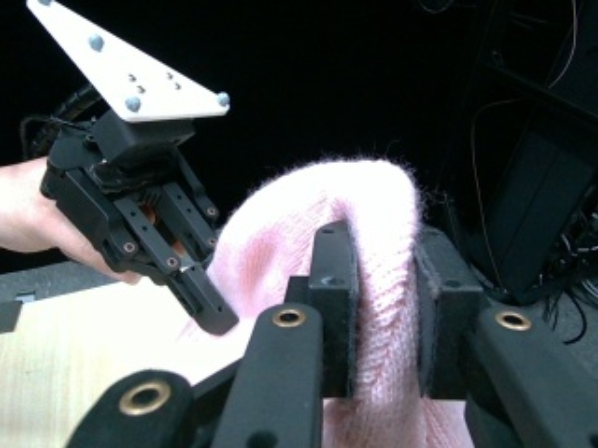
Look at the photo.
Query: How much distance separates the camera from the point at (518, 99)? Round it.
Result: about 119cm
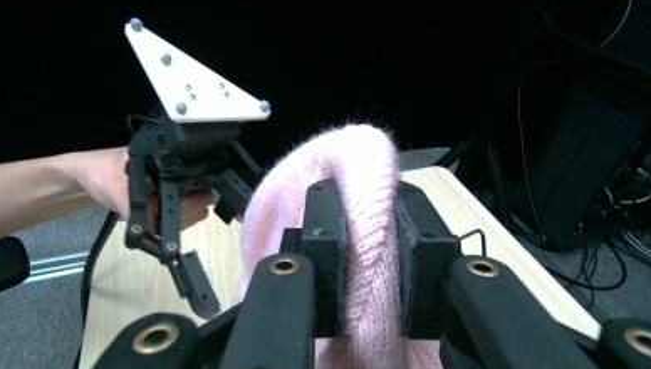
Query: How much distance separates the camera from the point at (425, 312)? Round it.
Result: about 8cm
